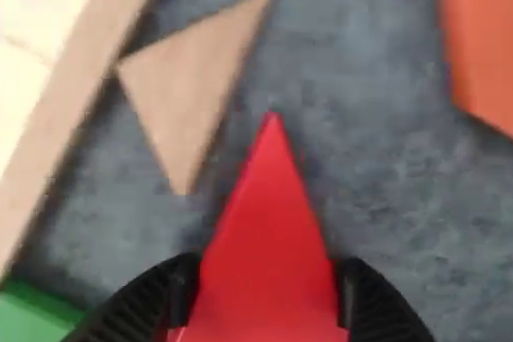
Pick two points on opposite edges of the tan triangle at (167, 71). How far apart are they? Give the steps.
Real size ~ 2.2 cm
Edge pixels: (129, 55), (229, 97)
Size in the image = sqrt((229 - 129)**2 + (97 - 55)**2) = 108 px
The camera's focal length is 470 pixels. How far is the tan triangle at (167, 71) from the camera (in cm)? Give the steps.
Depth = focal length * real size / size in the image = 470 * 2.2 / 108 = 9.6 cm
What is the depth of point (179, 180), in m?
0.105
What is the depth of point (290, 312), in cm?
11.6
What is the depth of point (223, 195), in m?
0.115
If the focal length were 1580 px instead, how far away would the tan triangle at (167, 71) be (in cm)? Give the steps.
Depth = focal length * real size / size in the image = 1580 * 2.2 / 108 = 32.2 cm
